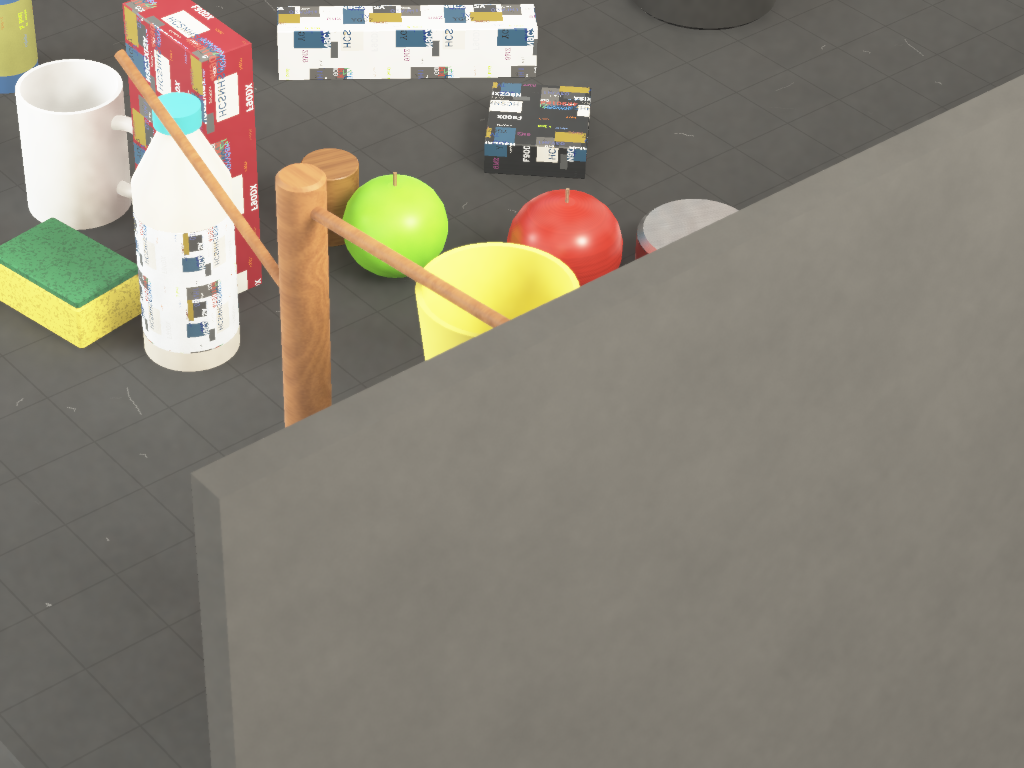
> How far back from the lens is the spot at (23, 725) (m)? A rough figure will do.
about 1.3 m
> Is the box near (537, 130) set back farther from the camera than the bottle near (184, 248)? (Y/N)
Y
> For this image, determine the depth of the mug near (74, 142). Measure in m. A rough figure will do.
about 1.7 m
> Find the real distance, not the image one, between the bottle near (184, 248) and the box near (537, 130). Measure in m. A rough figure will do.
about 0.4 m
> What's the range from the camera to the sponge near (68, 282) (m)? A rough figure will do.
about 1.6 m
